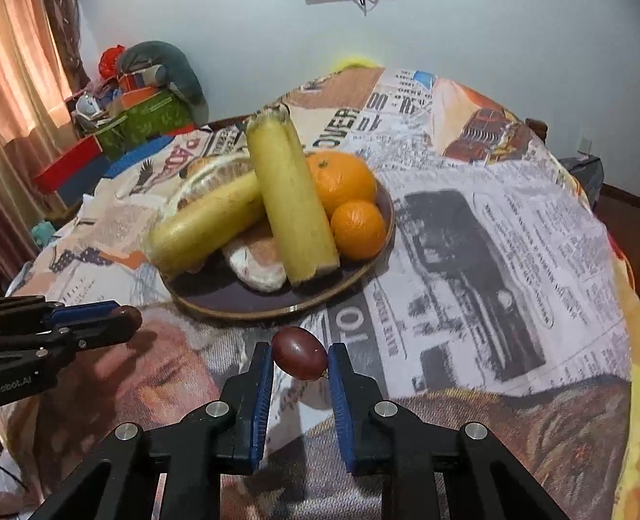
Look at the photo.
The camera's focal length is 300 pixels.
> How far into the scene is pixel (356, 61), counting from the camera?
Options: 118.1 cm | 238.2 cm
118.1 cm
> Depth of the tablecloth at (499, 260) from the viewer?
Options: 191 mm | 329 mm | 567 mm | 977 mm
191 mm
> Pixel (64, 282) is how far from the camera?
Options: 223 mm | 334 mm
223 mm
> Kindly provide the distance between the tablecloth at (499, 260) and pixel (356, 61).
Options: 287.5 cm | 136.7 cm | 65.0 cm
136.7 cm
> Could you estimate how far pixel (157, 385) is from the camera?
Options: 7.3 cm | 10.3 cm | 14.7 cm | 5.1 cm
14.7 cm
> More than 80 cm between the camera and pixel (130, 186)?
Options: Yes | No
No
